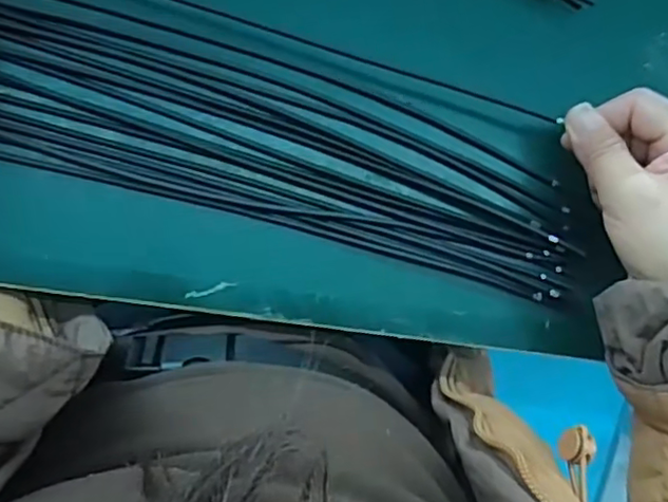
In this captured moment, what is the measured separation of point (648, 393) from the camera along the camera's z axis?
299 millimetres

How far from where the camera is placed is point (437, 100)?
36.4cm

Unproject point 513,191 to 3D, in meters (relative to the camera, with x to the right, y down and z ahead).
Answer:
(0.102, -0.034, 0.364)

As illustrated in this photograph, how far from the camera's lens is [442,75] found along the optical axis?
37.9 centimetres

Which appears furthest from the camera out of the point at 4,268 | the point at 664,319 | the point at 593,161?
the point at 4,268

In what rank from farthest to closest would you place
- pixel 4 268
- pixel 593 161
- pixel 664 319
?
pixel 4 268 > pixel 593 161 > pixel 664 319

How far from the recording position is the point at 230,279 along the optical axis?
0.357 metres

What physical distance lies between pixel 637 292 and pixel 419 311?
0.118 m

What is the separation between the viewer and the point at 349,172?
14.19 inches

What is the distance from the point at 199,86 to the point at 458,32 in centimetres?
15.2

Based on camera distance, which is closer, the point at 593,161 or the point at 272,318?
the point at 593,161

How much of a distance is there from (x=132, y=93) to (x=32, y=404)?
21.1 cm

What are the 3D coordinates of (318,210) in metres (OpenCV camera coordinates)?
(-0.008, -0.022, 0.359)

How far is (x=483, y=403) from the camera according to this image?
34.1 centimetres

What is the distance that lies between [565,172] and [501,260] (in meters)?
0.061

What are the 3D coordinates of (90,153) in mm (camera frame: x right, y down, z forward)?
(-130, -52, 353)

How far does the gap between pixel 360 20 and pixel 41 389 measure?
27.2cm

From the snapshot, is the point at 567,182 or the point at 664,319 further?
the point at 567,182

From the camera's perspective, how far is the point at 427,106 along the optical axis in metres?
0.362

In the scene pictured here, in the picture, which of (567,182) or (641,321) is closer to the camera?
(641,321)

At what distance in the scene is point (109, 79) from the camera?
355 mm

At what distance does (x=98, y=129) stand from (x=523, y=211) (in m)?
0.237

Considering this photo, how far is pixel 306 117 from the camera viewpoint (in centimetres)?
35.8
